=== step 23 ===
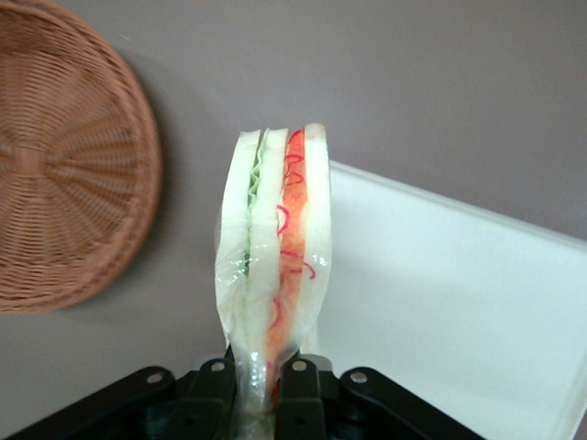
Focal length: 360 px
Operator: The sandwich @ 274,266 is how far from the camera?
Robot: approx. 0.140 metres
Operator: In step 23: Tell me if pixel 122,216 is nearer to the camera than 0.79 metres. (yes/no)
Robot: yes
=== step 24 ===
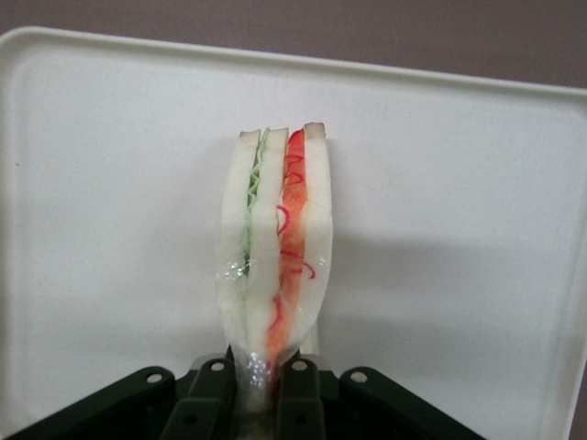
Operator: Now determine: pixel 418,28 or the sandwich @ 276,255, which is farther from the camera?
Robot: pixel 418,28
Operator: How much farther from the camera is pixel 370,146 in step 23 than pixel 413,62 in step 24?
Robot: 0.158 metres
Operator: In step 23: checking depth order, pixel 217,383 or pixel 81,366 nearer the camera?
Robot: pixel 217,383
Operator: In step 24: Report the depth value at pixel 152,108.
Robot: approx. 0.213 metres
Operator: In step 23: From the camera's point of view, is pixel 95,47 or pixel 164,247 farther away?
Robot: pixel 164,247
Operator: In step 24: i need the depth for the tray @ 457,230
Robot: approx. 0.225 metres
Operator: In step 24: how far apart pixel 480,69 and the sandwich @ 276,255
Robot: approx. 0.174 metres
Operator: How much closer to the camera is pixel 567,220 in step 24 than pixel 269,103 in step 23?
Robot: 0.142 metres
